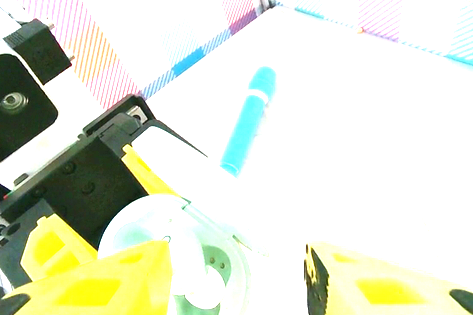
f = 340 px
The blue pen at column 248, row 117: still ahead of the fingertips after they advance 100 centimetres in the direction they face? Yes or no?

no

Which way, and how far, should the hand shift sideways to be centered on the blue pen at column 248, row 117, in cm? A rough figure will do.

2 centimetres to the right

